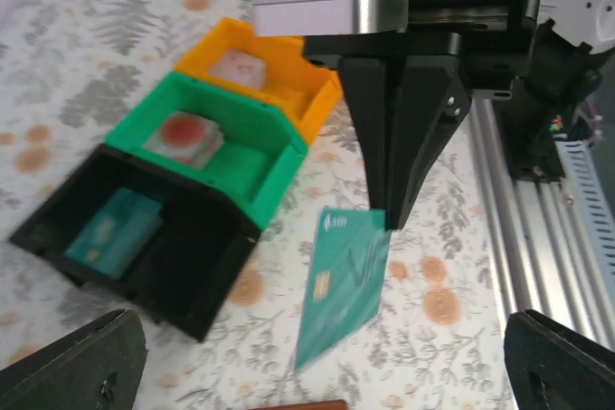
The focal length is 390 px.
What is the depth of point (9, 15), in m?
0.604
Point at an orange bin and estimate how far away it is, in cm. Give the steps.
Location: (301, 90)
Edge pixels: (206, 36), (332, 106)
Size in the image = √((332 - 206)² + (106 - 36)²) = 144 px
Real size ≈ 18.3 cm
Distance from the camera = focal length · real size / size in the image = 390 · 18.3 / 144 = 49.6 cm
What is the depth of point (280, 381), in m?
0.353
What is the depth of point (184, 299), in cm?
38.6
